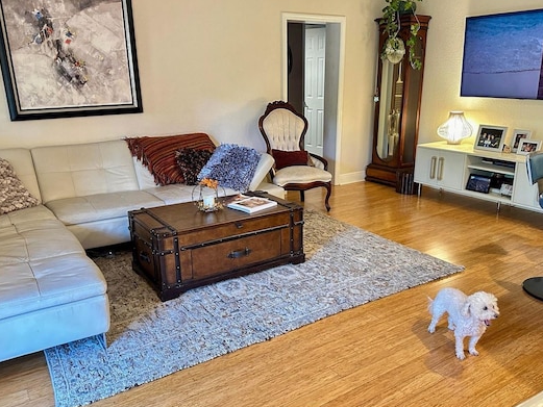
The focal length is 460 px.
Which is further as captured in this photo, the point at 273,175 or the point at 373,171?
the point at 373,171

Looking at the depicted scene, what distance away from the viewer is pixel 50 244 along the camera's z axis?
264 cm

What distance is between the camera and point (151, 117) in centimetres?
443

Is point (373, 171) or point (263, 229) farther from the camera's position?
point (373, 171)

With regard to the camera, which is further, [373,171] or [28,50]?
[373,171]

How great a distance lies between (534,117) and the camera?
176 inches

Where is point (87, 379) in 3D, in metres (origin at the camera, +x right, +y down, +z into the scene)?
(-0.85, 0.81, 2.11)

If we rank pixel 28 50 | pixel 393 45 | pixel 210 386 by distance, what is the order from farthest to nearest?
pixel 393 45 > pixel 28 50 > pixel 210 386

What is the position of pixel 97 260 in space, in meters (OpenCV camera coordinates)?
(-1.32, 0.44, 3.52)

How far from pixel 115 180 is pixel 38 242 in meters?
1.37

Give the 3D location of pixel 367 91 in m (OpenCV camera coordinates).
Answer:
(1.21, -1.41, 5.75)

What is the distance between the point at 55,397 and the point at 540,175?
2930 mm

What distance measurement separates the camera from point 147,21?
166 inches

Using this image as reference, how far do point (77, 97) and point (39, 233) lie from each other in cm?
165

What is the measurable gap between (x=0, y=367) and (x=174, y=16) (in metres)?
3.32

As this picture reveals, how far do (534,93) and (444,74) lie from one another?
1.13m

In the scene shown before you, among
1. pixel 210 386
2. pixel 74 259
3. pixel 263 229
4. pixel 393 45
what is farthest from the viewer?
pixel 393 45

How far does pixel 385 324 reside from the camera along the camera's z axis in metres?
2.54

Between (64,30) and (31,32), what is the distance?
0.24 meters

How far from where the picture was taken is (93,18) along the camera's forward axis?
398 cm

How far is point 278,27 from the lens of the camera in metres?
4.92

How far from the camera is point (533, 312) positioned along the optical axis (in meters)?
2.64

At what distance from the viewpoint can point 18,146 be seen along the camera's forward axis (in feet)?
12.8
